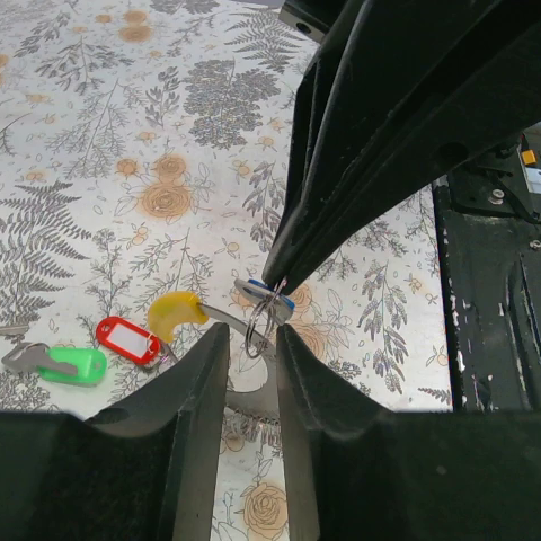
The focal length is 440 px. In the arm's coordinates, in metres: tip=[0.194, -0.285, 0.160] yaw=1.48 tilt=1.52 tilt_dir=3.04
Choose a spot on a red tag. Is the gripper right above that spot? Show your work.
Red tag: at (116, 333)
Going straight down, the gripper lands at: (242, 450)
Error right in the image ≈ -0.088 m
Error up in the image ≈ 0.075 m
Image right, in the arm's axes = (cos(yaw), sin(yaw)) = (cos(1.48), sin(1.48)) = (0.091, 0.996)
Image up, in the arm's axes = (-sin(yaw), cos(yaw)) = (-0.996, 0.091)
Move = error right × image right + error up × image up = -0.088 × (0.091, 0.996) + 0.075 × (-0.996, 0.091) = (-0.083, -0.081) m
Goal = tip + move = (0.194, -0.285) + (-0.083, -0.081) = (0.111, -0.366) m
Distance to move = √((-0.083)² + (-0.081)²) = 0.116 m
Lined up (within 0.02 m)? 0.116 ≥ 0.02, so no
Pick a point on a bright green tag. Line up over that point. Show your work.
Bright green tag: at (91, 363)
Going straight down, the gripper lands at: (242, 450)
Error right in the image ≈ -0.098 m
Error up in the image ≈ 0.049 m
Image right, in the arm's axes = (cos(yaw), sin(yaw)) = (cos(1.48), sin(1.48)) = (0.091, 0.996)
Image up, in the arm's axes = (-sin(yaw), cos(yaw)) = (-0.996, 0.091)
Move = error right × image right + error up × image up = -0.098 × (0.091, 0.996) + 0.049 × (-0.996, 0.091) = (-0.058, -0.093) m
Goal = tip + move = (0.194, -0.285) + (-0.058, -0.093) = (0.136, -0.378) m
Distance to move = √((-0.058)² + (-0.093)²) = 0.110 m
Lined up already (within 0.02 m)? 0.110 ≥ 0.02, so no
